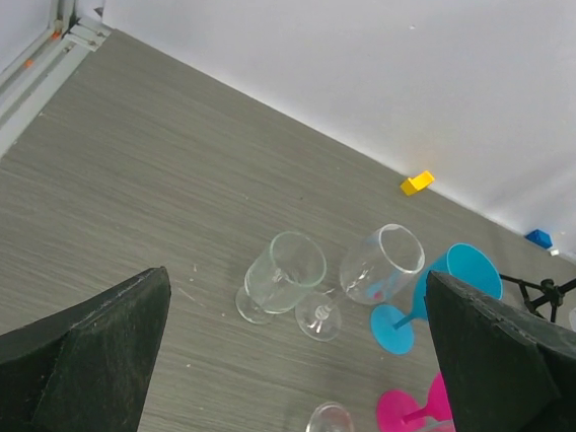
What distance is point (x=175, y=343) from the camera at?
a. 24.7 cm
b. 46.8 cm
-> b
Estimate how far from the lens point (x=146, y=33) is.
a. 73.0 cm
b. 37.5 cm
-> a
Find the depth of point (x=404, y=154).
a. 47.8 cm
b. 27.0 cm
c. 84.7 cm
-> c
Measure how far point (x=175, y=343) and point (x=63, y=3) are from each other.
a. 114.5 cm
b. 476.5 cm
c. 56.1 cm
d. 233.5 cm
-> c
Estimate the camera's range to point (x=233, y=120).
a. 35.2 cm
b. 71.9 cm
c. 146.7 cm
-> b
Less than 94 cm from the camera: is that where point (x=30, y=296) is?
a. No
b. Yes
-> b
